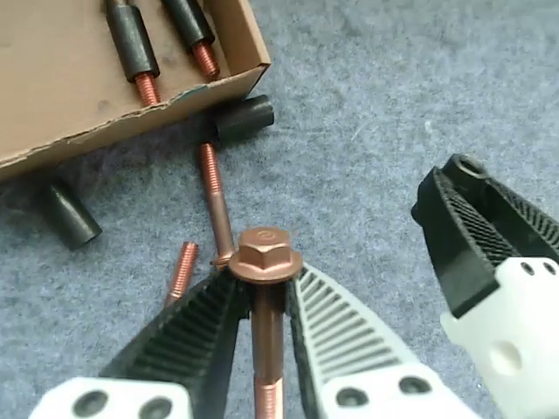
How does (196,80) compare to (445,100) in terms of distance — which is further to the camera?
(445,100)

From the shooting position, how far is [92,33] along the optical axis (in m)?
0.214

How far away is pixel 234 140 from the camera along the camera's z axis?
0.235m

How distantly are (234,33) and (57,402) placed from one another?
0.186m

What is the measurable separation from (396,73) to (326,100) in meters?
0.054

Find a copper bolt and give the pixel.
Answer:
(264, 255)

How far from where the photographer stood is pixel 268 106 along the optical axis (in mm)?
224

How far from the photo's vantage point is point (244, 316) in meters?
0.119

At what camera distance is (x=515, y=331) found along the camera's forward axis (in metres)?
0.116

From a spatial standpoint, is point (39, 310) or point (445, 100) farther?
point (445, 100)

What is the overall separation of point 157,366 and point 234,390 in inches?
6.45

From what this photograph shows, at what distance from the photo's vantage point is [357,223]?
0.254m

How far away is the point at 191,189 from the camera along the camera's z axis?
228 mm

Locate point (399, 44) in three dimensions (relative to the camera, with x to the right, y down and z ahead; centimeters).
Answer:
(8.0, -10.9, 26.3)

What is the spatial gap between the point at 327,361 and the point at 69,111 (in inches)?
7.66

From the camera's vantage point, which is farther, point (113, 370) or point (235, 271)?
point (235, 271)

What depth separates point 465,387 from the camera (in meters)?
0.271

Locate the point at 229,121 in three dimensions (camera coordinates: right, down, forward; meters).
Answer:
(-0.028, -0.049, 0.219)
